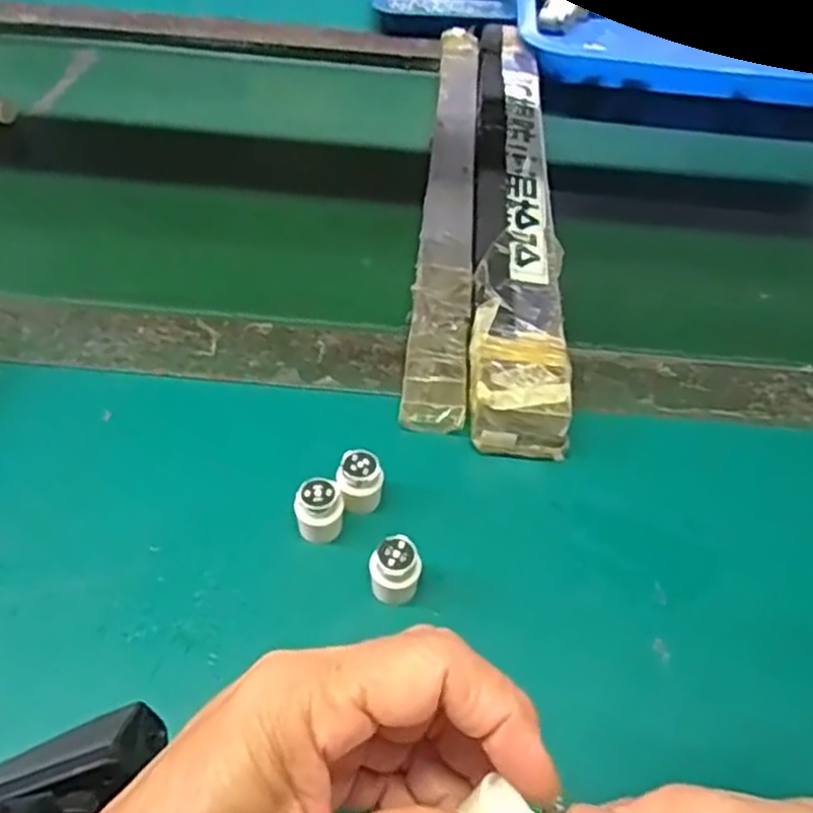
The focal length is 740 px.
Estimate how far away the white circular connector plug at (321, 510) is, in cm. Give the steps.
Opposite edges: (318, 477), (318, 543)
True size ≈ 3.0 cm
Size in the image = 543 - 477 = 66 px
Depth = focal length × true size / size in the image = 740 × 3.0 / 66 = 33.6 cm
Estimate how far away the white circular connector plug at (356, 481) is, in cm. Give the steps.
Opposite edges: (359, 448), (359, 514)
True size ≈ 3.1 cm
Size in the image = 514 - 448 = 66 px
Depth = focal length × true size / size in the image = 740 × 3.1 / 66 = 34.8 cm
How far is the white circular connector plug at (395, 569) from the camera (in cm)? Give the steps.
Opposite edges: (395, 534), (395, 605)
True size ≈ 3.0 cm
Size in the image = 605 - 534 = 71 px
Depth = focal length × true size / size in the image = 740 × 3.0 / 71 = 31.3 cm
